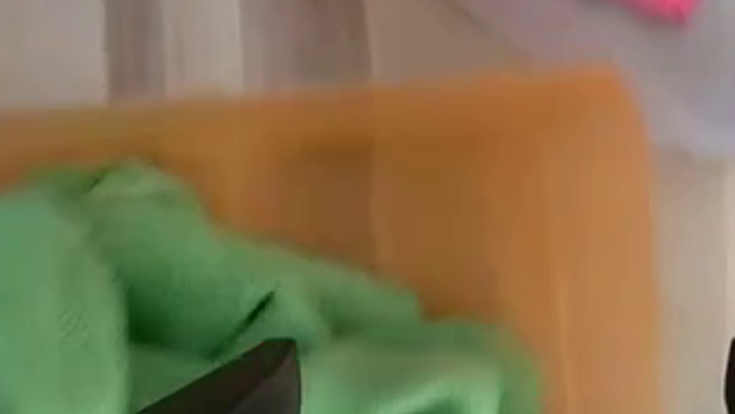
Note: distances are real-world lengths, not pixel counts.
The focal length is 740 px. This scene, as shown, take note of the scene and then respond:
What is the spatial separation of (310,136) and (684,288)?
0.149 m

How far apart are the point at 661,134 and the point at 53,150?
0.678ft

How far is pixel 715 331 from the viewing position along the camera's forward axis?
26.7 centimetres

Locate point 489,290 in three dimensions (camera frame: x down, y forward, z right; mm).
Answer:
(30, 258, 44)

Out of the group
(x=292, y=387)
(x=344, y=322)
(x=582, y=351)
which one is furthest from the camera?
(x=582, y=351)

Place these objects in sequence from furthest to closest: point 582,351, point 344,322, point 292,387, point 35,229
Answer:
point 582,351 > point 344,322 > point 35,229 > point 292,387

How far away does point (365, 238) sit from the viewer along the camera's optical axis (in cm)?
25.7

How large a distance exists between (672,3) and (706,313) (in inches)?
4.56

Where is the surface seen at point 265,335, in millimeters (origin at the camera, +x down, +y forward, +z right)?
(34, 196, -26)

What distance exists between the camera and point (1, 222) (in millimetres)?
176

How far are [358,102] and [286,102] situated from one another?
24mm

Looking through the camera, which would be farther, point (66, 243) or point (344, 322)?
point (344, 322)

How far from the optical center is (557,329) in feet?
0.859

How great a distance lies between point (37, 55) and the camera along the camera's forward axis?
25.7cm

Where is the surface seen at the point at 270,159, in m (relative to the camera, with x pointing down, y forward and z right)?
(-0.015, 0.253, -0.032)

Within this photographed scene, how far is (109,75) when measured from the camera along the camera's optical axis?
257 millimetres

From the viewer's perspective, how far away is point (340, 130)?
0.256 m

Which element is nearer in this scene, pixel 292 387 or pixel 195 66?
pixel 292 387

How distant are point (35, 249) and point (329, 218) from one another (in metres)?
0.102

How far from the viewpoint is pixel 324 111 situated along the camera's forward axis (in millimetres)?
252

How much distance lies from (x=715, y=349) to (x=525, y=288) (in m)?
0.080

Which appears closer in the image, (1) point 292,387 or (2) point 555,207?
(1) point 292,387

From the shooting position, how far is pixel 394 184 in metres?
0.260
